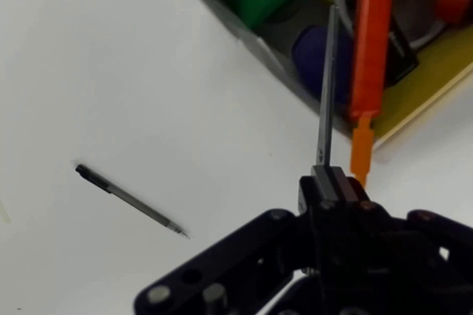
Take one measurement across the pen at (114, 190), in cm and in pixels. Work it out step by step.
True size ≈ 14.9 cm
Endpoints: (75, 166), (188, 235)
Size in the image = sqrt((188 - 75)^2 + (235 - 166)^2) = 132 px
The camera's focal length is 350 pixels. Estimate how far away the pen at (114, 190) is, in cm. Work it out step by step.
Distance from the camera = focal length * true size / size in the image = 350 * 14.9 / 132 = 39.5 cm
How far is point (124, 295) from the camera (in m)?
0.460
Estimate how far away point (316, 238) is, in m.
0.101
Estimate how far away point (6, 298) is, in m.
0.486
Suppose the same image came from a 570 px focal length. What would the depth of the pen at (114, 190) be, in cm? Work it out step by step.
Distance from the camera = focal length * true size / size in the image = 570 * 14.9 / 132 = 64.3 cm
